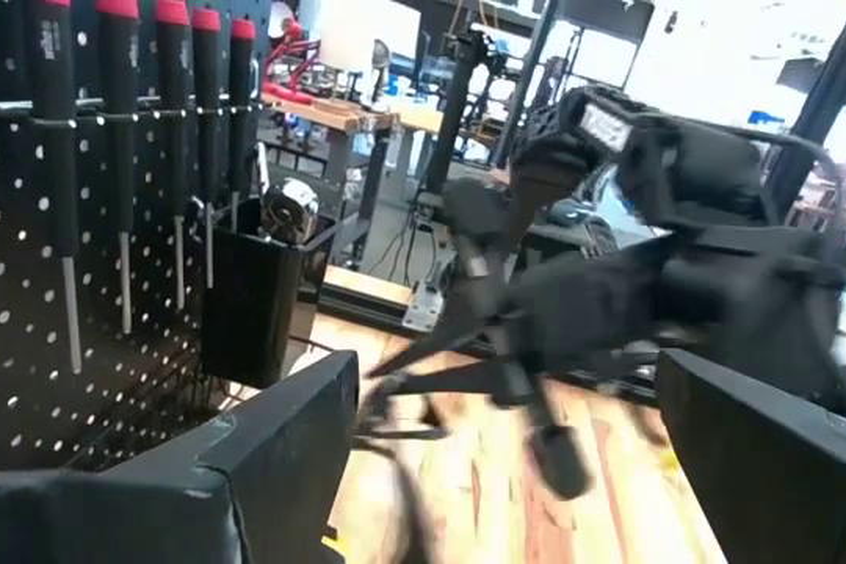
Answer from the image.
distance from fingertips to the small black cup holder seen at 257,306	31.4 cm
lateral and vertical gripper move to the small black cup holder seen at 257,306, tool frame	left: 16.4 cm, down: 8.7 cm
